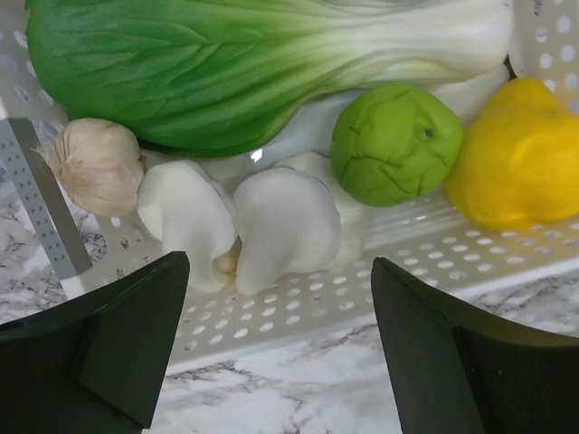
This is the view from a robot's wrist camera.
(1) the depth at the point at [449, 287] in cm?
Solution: 17.4 cm.
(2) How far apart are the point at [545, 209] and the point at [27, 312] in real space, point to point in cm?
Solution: 35.7 cm.
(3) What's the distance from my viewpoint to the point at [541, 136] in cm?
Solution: 16.7 cm.
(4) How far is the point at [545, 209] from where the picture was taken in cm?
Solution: 17.7 cm.
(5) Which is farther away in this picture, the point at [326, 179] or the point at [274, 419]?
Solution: The point at [274, 419].
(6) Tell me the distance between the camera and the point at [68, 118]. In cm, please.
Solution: 18.7 cm.
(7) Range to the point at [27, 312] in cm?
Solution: 27.4 cm.
